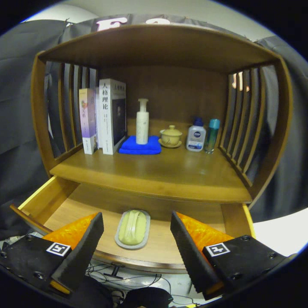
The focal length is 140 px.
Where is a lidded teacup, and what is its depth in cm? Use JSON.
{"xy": [170, 135], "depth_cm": 46.6}
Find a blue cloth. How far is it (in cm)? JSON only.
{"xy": [140, 146], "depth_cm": 44.8}
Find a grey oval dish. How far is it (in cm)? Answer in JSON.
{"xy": [118, 238], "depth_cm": 26.0}
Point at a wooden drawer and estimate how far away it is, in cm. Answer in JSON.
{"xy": [52, 199], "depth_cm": 31.4}
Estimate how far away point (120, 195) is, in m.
0.409
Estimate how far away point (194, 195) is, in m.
0.269
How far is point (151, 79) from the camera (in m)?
0.465
